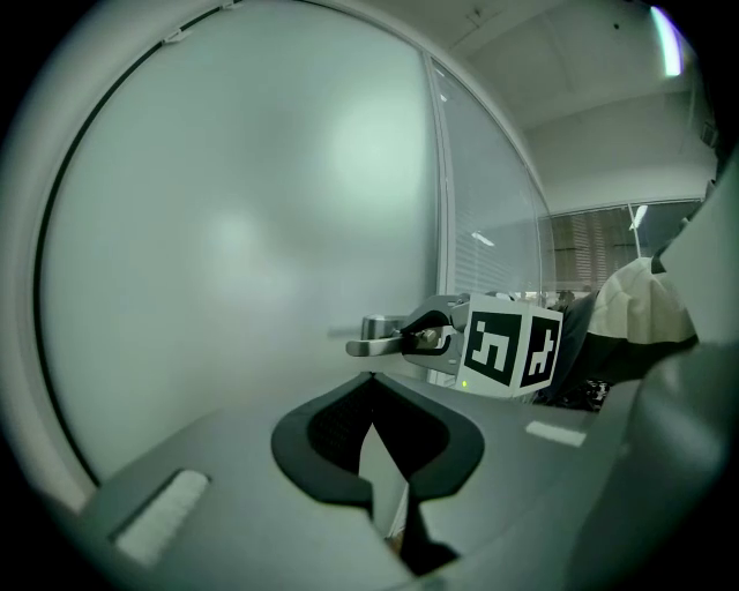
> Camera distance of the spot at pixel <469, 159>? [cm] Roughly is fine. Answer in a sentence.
From the viewpoint of this photo, the spot at pixel <469, 159> is 47 centimeters away.
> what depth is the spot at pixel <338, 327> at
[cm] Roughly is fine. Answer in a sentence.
The z-distance from the camera to the spot at pixel <338, 327> is 30 centimeters.
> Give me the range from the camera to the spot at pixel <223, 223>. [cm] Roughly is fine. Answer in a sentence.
The camera sees the spot at pixel <223, 223> at a depth of 20 centimeters.
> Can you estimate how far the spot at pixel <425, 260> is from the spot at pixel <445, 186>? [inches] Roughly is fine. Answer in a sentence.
Between the spot at pixel <445, 186> and the spot at pixel <425, 260>, the distance is 8 inches.
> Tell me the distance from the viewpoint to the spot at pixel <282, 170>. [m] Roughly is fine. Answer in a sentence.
The spot at pixel <282, 170> has a depth from the camera of 0.24 meters.
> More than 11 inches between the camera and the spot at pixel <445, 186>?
Yes.
